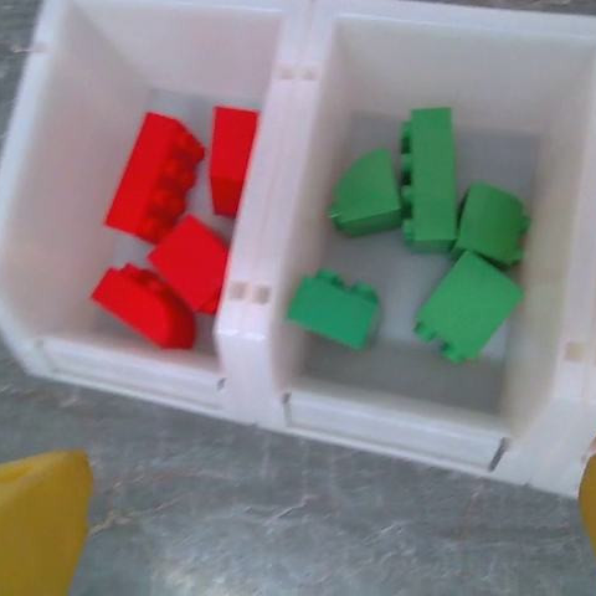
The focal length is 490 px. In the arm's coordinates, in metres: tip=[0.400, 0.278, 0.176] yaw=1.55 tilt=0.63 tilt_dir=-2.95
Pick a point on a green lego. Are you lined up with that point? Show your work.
Green lego: at (468, 307)
Spot straight below the gripper: (379, 420)
Offset right in the image ~ 0.039 m
Offset up in the image ~ 0.048 m
Image right, in the arm's axes = (cos(yaw), sin(yaw)) = (cos(1.55), sin(1.55)) = (0.021, 1.000)
Image up, in the arm's axes = (-sin(yaw), cos(yaw)) = (-1.000, 0.021)
Move = offset right * image right + offset up * image up = 0.039 * (0.021, 1.000) + 0.048 * (-1.000, 0.021) = (-0.047, 0.040) m
Goal = tip + move = (0.400, 0.278) + (-0.047, 0.040) = (0.353, 0.318) m
Length of the move = sqrt((-0.047)**2 + 0.040**2) = 0.062 m
Lined up (within 0.02 m)? 0.062 >= 0.02, so no
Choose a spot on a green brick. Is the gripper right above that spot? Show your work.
Green brick: at (365, 207)
Spot straight below the gripper: (379, 420)
Offset right in the image ~ -0.005 m
Offset up in the image ~ 0.095 m
Image right, in the arm's axes = (cos(yaw), sin(yaw)) = (cos(1.55), sin(1.55)) = (0.021, 1.000)
Image up, in the arm's axes = (-sin(yaw), cos(yaw)) = (-1.000, 0.021)
Move = offset right * image right + offset up * image up = -0.005 * (0.021, 1.000) + 0.095 * (-1.000, 0.021) = (-0.095, -0.003) m
Goal = tip + move = (0.400, 0.278) + (-0.095, -0.003) = (0.305, 0.275) m
Length of the move = sqrt((-0.095)**2 + (-0.003)**2) = 0.095 m
Lined up (within 0.02 m)? 0.095 >= 0.02, so no
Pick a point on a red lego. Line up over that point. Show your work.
Red lego: at (159, 176)
Spot straight below the gripper: (379, 420)
Offset right in the image ~ -0.108 m
Offset up in the image ~ 0.117 m
Image right, in the arm's axes = (cos(yaw), sin(yaw)) = (cos(1.55), sin(1.55)) = (0.021, 1.000)
Image up, in the arm's axes = (-sin(yaw), cos(yaw)) = (-1.000, 0.021)
Move = offset right * image right + offset up * image up = -0.108 * (0.021, 1.000) + 0.117 * (-1.000, 0.021) = (-0.119, -0.106) m
Goal = tip + move = (0.400, 0.278) + (-0.119, -0.106) = (0.281, 0.172) m
Length of the move = sqrt((-0.119)**2 + (-0.106)**2) = 0.159 m
Lined up before the move (within 0.02 m)? 0.159 >= 0.02, so no
